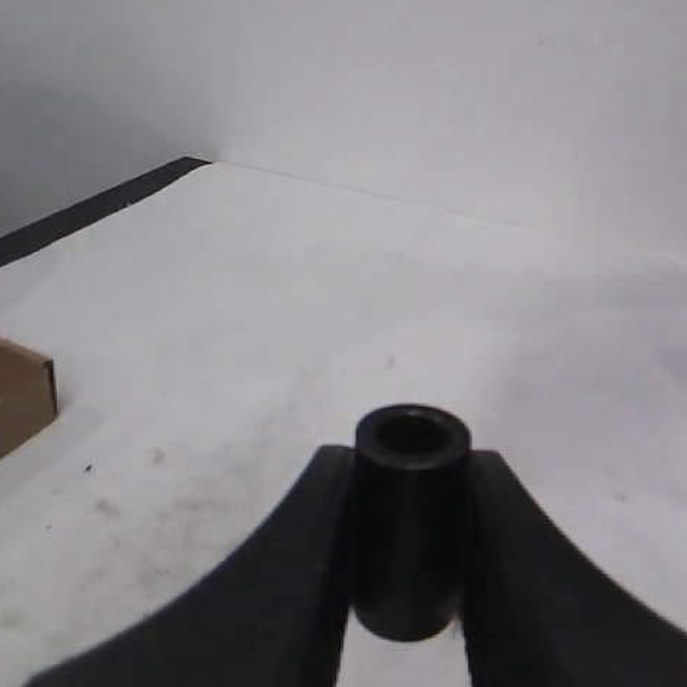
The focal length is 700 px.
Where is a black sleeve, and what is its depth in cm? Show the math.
Pixel: (410, 523)
Opposite edges: (399, 641), (415, 406)
Span in pixels = √((415 - 399)² + (641 - 406)²) = 236 px
Actual span ≈ 3.7 cm
Distance = focal length × actual span / span in pixels = 700 × 3.7 / 236 = 11.0 cm
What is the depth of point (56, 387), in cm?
47.0
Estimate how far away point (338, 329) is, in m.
0.550
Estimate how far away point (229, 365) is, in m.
0.501
